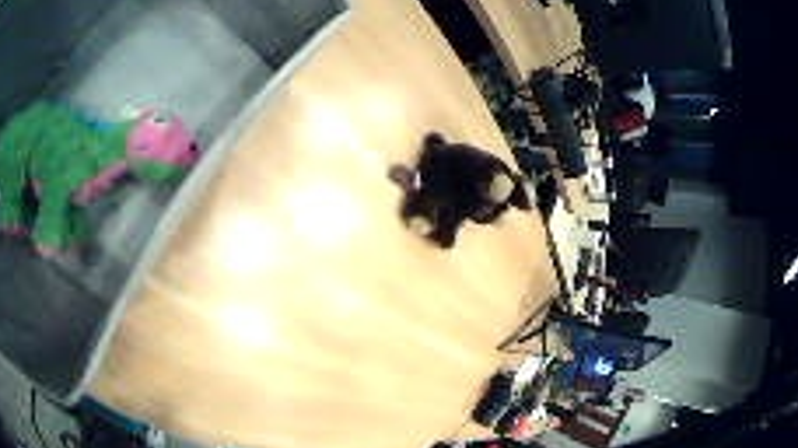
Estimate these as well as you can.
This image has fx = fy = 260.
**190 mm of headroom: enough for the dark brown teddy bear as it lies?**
Yes.

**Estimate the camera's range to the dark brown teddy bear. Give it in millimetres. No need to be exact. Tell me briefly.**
About 377 mm from the camera.

